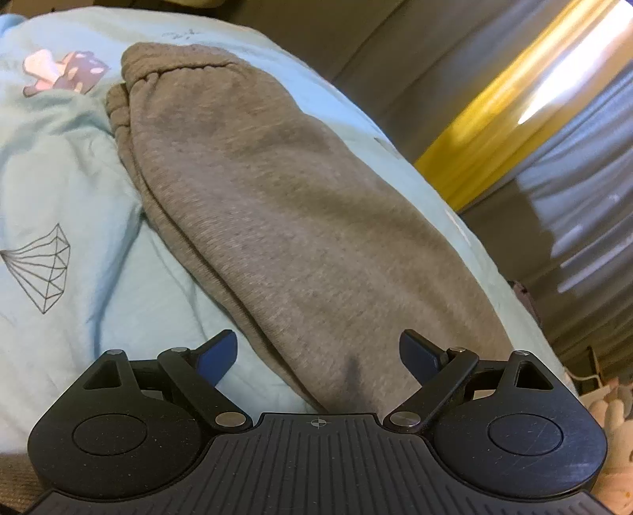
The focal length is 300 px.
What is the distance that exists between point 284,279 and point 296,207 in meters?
0.07

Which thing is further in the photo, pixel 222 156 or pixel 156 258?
pixel 222 156

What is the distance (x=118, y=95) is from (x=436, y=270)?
34.2 centimetres

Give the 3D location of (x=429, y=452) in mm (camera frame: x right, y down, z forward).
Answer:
(24, 39, 50)

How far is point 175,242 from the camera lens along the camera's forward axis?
161 mm

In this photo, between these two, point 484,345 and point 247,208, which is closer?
point 247,208

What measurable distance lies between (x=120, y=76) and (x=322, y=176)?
0.23m

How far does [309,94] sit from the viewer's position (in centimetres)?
41.3

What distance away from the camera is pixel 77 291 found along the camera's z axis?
0.381 ft

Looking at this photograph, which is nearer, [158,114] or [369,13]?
[158,114]

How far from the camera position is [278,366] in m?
0.17

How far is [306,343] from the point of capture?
0.571 feet

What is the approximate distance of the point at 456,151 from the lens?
1029mm

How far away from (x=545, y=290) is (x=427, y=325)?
1275 millimetres

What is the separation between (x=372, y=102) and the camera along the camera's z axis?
1.03 meters

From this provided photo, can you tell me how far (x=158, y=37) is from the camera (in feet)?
0.90

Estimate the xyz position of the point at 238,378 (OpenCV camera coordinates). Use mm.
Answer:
(-43, 62, 152)

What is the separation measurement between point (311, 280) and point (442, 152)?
3.642 feet

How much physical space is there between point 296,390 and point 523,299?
1.25 meters

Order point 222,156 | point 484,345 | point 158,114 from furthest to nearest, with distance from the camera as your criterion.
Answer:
point 484,345 → point 222,156 → point 158,114

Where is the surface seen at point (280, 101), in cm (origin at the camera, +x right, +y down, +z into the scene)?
(-3.3, -14.8, 23.8)

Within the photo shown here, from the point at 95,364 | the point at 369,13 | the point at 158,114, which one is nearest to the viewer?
the point at 95,364

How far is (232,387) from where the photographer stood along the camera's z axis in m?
0.15
